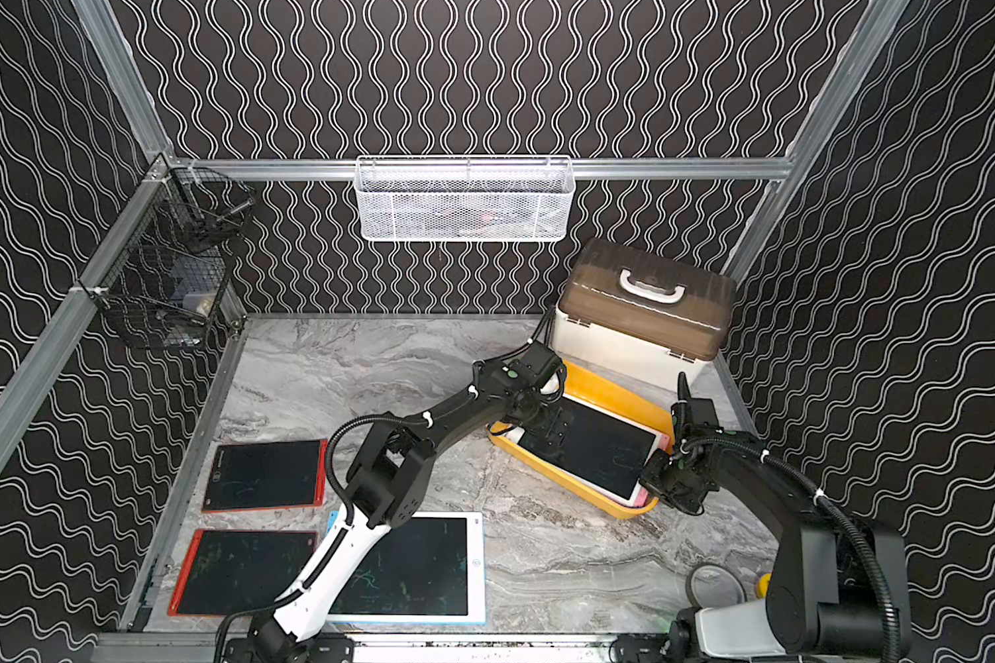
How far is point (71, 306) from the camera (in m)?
0.69
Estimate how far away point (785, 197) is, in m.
0.97
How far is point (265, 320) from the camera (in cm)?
123.1
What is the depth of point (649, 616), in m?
0.81
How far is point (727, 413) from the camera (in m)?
1.06
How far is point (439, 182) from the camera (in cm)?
60.0
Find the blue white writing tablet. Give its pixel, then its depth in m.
(432, 568), 0.855 m
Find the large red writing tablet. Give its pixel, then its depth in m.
(223, 571), 0.852 m
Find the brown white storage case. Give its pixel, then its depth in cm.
(644, 316), 99.2 cm
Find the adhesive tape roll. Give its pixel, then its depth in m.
(709, 584), 0.835 m
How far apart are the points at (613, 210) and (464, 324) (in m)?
0.42
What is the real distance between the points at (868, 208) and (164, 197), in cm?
118.9
